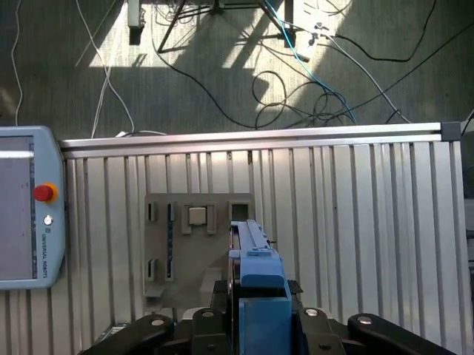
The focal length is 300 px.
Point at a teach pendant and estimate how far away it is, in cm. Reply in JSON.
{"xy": [29, 207], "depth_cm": 53.0}
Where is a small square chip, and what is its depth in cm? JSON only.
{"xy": [196, 216], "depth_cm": 54.8}
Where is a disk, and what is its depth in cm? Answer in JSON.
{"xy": [249, 239], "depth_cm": 17.7}
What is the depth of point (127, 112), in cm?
141.4
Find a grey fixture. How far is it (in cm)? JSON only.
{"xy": [167, 244], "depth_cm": 55.0}
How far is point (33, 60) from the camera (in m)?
1.414
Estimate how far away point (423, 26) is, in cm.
144.9
